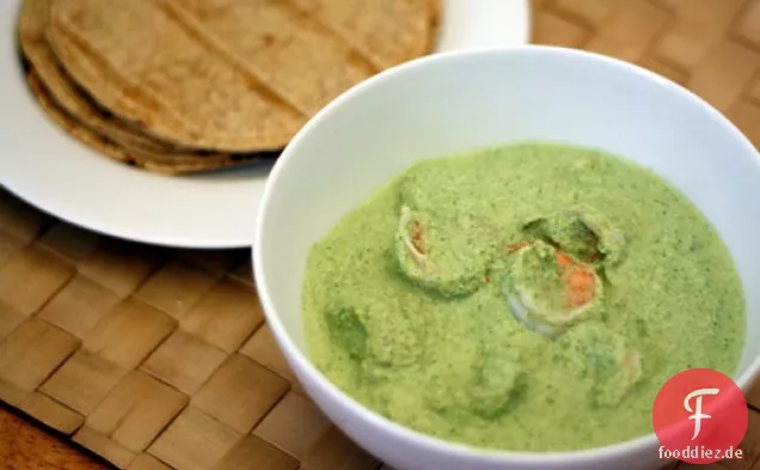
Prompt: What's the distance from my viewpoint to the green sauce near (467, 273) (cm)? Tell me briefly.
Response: The range from the camera to the green sauce near (467, 273) is 41.0 centimetres.

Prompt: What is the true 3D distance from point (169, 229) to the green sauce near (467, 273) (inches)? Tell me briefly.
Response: The Euclidean distance from point (169, 229) to the green sauce near (467, 273) measures 4.9 inches.

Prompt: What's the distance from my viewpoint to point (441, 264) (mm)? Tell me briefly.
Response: The estimated depth of point (441, 264) from the camera is 413 millimetres.

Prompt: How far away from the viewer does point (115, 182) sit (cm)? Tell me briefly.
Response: Seen from the camera, point (115, 182) lies at a depth of 50.5 centimetres.

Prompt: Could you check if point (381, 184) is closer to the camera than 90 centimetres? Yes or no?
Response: Yes

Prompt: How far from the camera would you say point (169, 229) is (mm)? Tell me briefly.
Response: The distance between the lens and point (169, 229) is 486 millimetres.

